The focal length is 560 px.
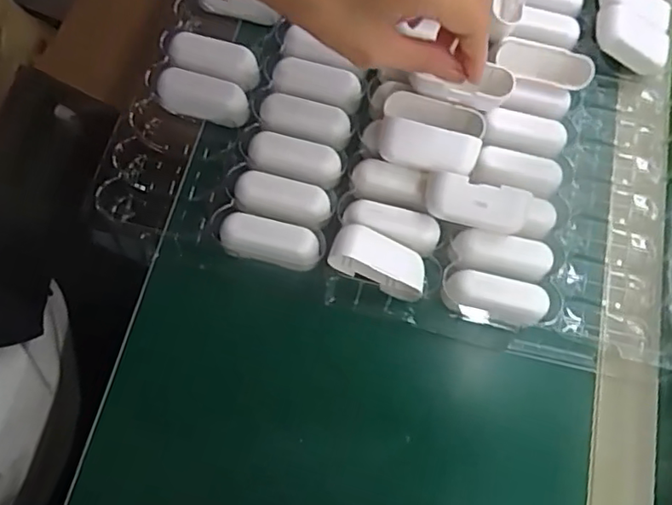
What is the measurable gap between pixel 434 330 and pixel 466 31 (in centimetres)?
18.3

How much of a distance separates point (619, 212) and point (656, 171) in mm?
47

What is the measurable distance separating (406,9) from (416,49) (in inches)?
1.26

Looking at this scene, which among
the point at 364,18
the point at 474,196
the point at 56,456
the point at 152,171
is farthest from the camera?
the point at 56,456

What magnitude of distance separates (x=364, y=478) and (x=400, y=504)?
2.7 centimetres

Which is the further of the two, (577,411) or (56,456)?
(56,456)

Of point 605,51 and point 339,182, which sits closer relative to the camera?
point 339,182

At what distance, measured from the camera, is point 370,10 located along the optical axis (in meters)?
0.279

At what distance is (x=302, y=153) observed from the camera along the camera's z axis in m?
0.376

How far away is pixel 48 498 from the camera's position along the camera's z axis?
436mm

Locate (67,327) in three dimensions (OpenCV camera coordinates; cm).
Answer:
(-22.6, 6.3, 46.9)

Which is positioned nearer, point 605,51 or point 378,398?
point 378,398

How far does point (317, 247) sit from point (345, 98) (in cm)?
11.4

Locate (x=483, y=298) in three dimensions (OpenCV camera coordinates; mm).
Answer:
(91, 28, 348)

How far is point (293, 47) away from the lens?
40.3 centimetres

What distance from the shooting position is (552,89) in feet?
1.305

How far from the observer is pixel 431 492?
13.84 inches

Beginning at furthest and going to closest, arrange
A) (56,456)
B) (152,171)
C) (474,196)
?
(56,456) → (152,171) → (474,196)

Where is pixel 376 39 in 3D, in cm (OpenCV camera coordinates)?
(2.1, -11.0, 29.2)

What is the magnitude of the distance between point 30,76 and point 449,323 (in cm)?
74.8

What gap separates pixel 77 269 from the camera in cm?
48.6

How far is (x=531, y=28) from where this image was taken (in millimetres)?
418

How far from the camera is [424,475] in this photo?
35.2 cm
